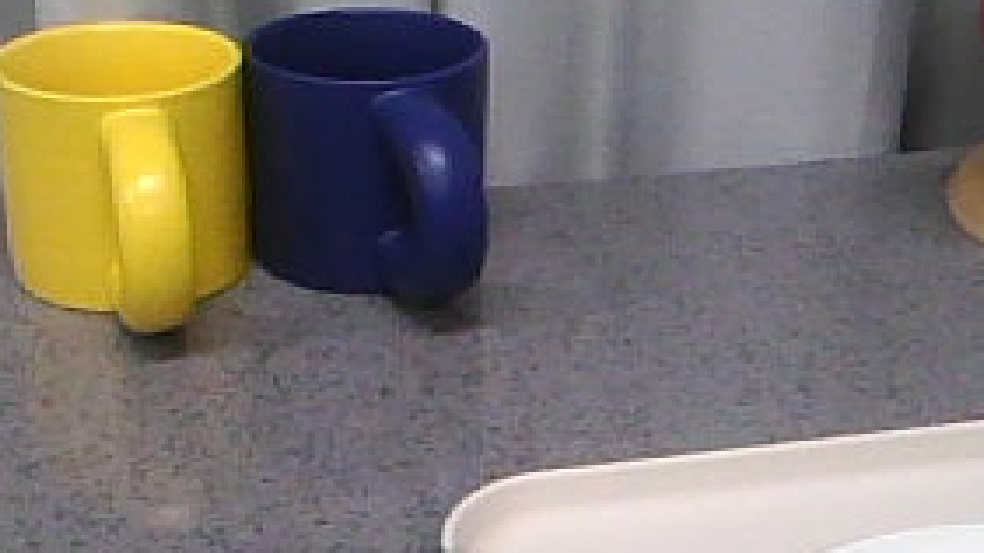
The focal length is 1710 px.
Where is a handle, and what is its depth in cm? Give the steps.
Position in the image: (152, 274)
Edge pixels: (140, 108), (157, 332)
Span in the image = sqrt((157 - 140)**2 + (332 - 108)**2) = 225 px
Physical span ~ 7.4 cm
Depth = focal length * physical span / span in the image = 1710 * 7.4 / 225 = 56.2 cm
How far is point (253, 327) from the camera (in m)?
0.594
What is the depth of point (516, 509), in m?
0.477
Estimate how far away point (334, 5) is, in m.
0.665
